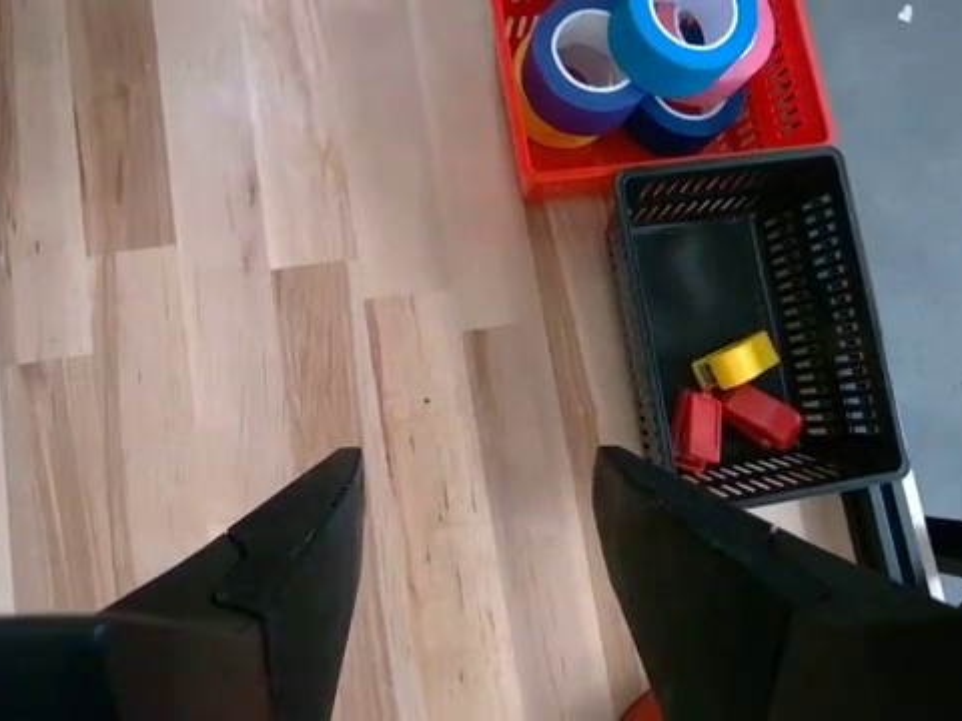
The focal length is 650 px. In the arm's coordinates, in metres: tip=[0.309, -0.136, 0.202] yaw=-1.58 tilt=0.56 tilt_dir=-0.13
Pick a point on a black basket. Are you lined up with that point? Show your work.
Black basket: at (738, 257)
Spot straight below the gripper: (416, 484)
Gap right in the image ≈ 0.171 m
Gap up in the image ≈ 0.119 m
Image right, in the arm's axes = (cos(yaw), sin(yaw)) = (cos(-1.58), sin(-1.58)) = (-0.009, -1.000)
Image up, in the arm's axes = (-sin(yaw), cos(yaw)) = (1.000, -0.009)
Move = gap right · image right + gap up · image up = 0.171 · (-0.009, -1.000) + 0.119 · (1.000, -0.009) = (0.117, -0.172) m
Target = tip + move = (0.309, -0.136) + (0.117, -0.172) = (0.426, -0.308) m
Distance to move = √(0.117² + (-0.172)²) = 0.208 m
Lined up (within 0.02 m)? 0.208 ≥ 0.02, so no
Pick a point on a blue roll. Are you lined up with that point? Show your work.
Blue roll: at (676, 67)
Spot straight below the gripper: (416, 484)
Gap right in the image ≈ 0.107 m
Gap up in the image ≈ 0.177 m
Image right, in the arm's axes = (cos(yaw), sin(yaw)) = (cos(-1.58), sin(-1.58)) = (-0.009, -1.000)
Image up, in the arm's axes = (-sin(yaw), cos(yaw)) = (1.000, -0.009)
Move = gap right · image right + gap up · image up = 0.107 · (-0.009, -1.000) + 0.177 · (1.000, -0.009) = (0.176, -0.109) m
Target = tip + move = (0.309, -0.136) + (0.176, -0.109) = (0.485, -0.245) m
Distance to move = √(0.176² + (-0.109)²) = 0.207 m
Lined up (within 0.02 m)? 0.207 ≥ 0.02, so no
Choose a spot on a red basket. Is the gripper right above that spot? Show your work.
Red basket: at (786, 121)
Spot straight below the gripper: (416, 484)
Gap right in the image ≈ 0.182 m
Gap up in the image ≈ 0.178 m
Image right, in the arm's axes = (cos(yaw), sin(yaw)) = (cos(-1.58), sin(-1.58)) = (-0.009, -1.000)
Image up, in the arm's axes = (-sin(yaw), cos(yaw)) = (1.000, -0.009)
Move = gap right · image right + gap up · image up = 0.182 · (-0.009, -1.000) + 0.178 · (1.000, -0.009) = (0.176, -0.184) m
Target = tip + move = (0.309, -0.136) + (0.176, -0.184) = (0.485, -0.320) m
Distance to move = √(0.176² + (-0.184)²) = 0.255 m
Lined up (within 0.02 m)? 0.255 ≥ 0.02, so no
